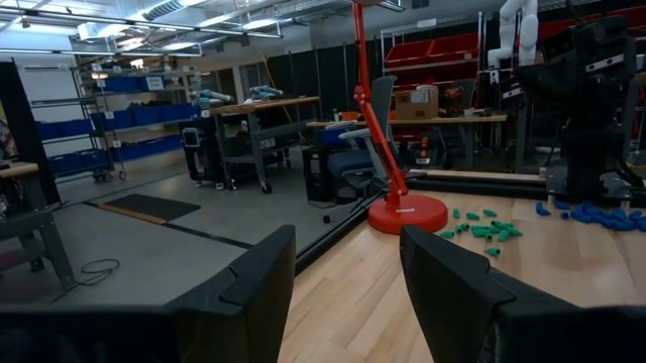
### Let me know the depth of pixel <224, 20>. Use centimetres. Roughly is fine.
556 centimetres.

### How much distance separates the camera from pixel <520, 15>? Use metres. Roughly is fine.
2.18 metres.

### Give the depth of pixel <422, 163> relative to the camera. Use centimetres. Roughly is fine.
260 centimetres.

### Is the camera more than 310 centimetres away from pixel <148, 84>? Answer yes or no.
Yes.

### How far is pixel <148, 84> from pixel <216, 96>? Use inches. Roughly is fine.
77 inches.

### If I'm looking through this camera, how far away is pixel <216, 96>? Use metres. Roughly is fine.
4.11 metres.

